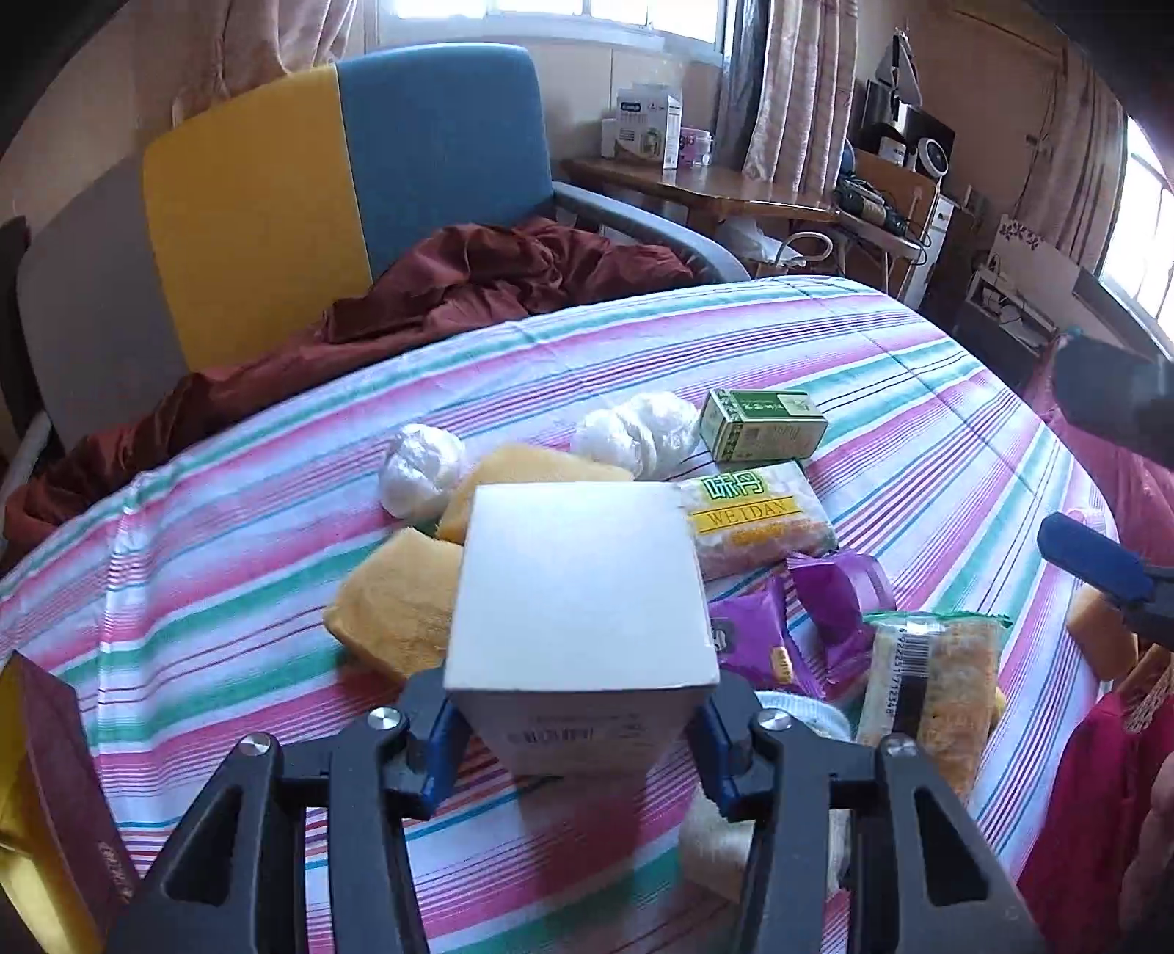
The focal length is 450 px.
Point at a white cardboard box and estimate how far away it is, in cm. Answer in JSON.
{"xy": [580, 588], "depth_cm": 8.9}
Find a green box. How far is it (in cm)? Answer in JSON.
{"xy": [764, 424], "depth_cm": 23.0}
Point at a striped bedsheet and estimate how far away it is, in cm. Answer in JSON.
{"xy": [918, 382], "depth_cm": 33.5}
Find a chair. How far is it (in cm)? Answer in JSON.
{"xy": [353, 184], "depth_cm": 53.2}
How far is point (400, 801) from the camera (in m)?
0.062
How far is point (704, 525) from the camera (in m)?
0.194
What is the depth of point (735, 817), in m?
0.065
